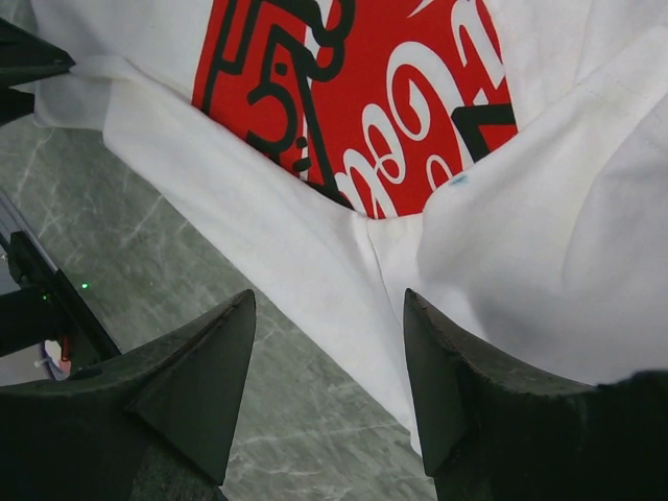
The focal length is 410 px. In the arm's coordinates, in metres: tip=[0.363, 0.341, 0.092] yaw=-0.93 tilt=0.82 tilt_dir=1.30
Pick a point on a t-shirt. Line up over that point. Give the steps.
T-shirt: at (460, 151)
Spot straight below the gripper: (408, 256)
Offset right in the picture: about 0.022 m
Offset up in the picture: about 0.051 m
Picture right, in the arm's axes = (cos(yaw), sin(yaw)) = (cos(-0.93), sin(-0.93)) = (0.598, -0.802)
Picture up, in the arm's axes = (-sin(yaw), cos(yaw)) = (0.802, 0.598)
Move = offset right * picture right + offset up * picture up = 0.022 * (0.598, -0.802) + 0.051 * (0.802, 0.598) = (0.054, 0.013) m
Target = tip + move = (0.363, 0.341) + (0.054, 0.013) = (0.417, 0.354) m
Distance to move = sqrt(0.054^2 + 0.013^2) = 0.056 m
Lined up already (within 0.02 m)? 0.056 >= 0.02, so no
